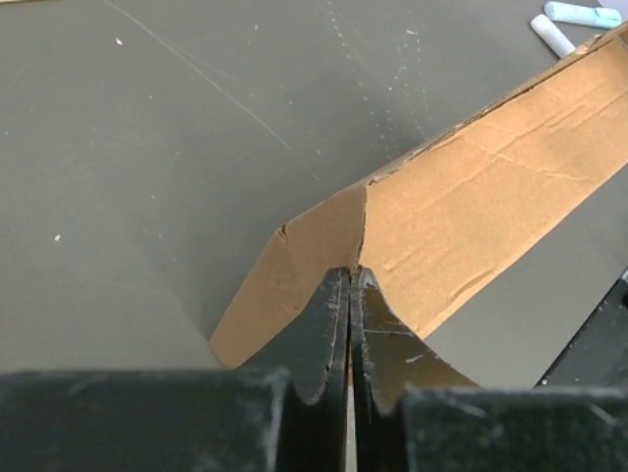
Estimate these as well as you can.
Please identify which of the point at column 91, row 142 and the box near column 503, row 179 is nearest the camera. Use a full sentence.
Out of the point at column 91, row 142 and the box near column 503, row 179, closest to the camera is the box near column 503, row 179.
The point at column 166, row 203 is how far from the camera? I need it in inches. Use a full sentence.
The range from the camera to the point at column 166, row 203 is 14.4 in.
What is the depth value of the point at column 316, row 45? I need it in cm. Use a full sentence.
The point at column 316, row 45 appears at a camera distance of 46.1 cm.
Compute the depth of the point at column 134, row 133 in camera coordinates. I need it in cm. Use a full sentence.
Measured from the camera, the point at column 134, row 133 is 37.5 cm away.
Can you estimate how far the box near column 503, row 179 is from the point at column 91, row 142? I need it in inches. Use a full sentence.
The Euclidean distance from the point at column 91, row 142 to the box near column 503, row 179 measures 10.8 in.
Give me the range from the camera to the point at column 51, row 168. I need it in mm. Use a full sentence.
In camera coordinates, the point at column 51, row 168 has a depth of 347 mm.
